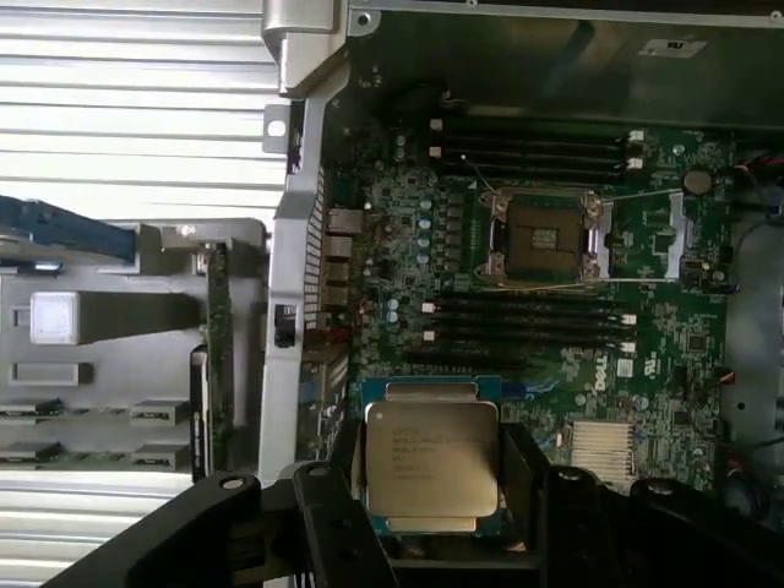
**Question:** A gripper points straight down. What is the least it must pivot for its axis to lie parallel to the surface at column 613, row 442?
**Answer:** 86 degrees

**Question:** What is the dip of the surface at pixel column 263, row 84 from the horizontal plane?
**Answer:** 0 degrees

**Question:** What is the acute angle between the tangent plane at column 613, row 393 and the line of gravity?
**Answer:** 89 degrees

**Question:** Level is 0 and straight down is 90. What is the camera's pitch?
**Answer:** 87 degrees

